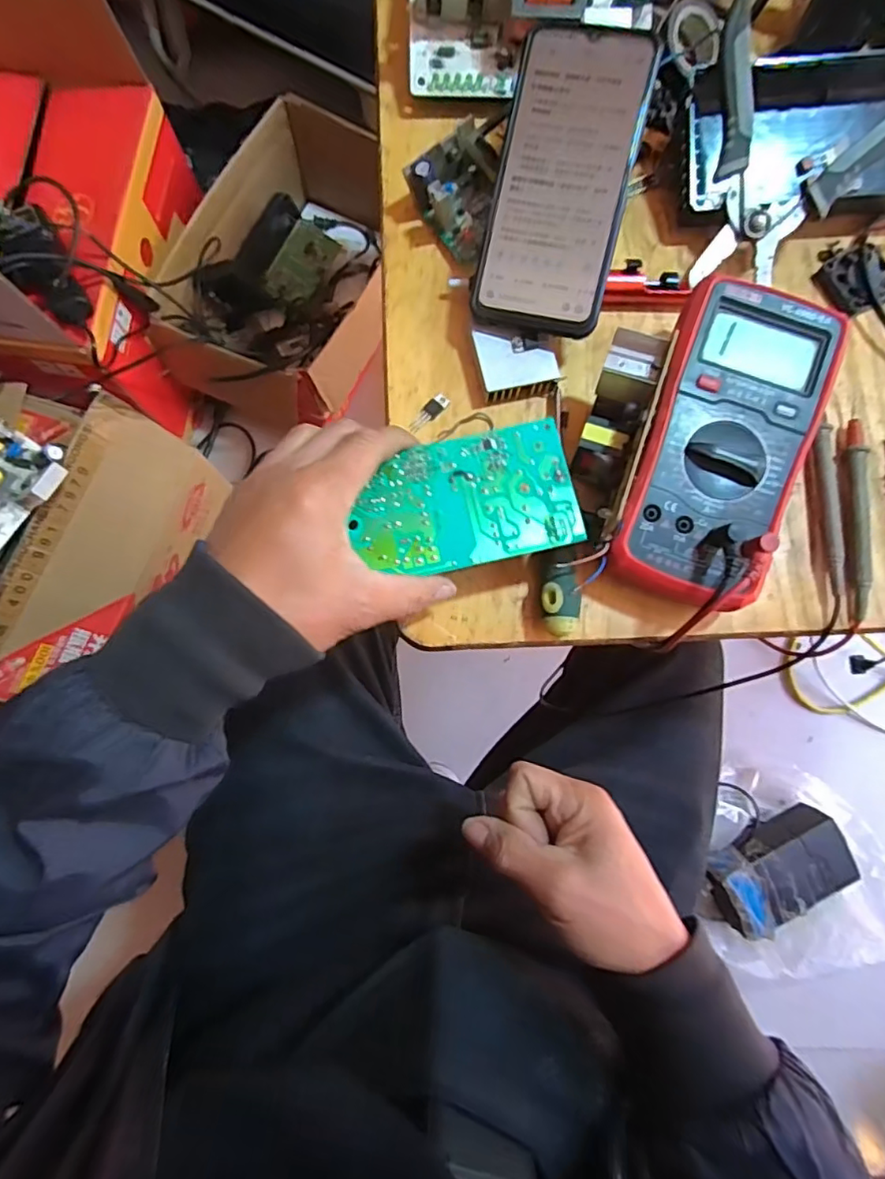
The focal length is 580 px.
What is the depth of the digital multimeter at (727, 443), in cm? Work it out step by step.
Edges: (776, 290), (674, 598)
True span across the line of sight: about 18.7 cm
Apparent span = sqrt((776 - 674)^2 + (598 - 290)^2) = 324 px
Distance = focal length * true span / apparent span = 580 * 18.7 / 324 = 33.5 cm
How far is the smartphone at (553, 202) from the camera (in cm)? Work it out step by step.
Edges: (597, 27), (527, 334)
True span across the line of sight: about 18.6 cm
Apparent span = sqrt((597 - 527)^2 + (334 - 27)^2) = 315 px
Distance = focal length * true span / apparent span = 580 * 18.6 / 315 = 34.2 cm
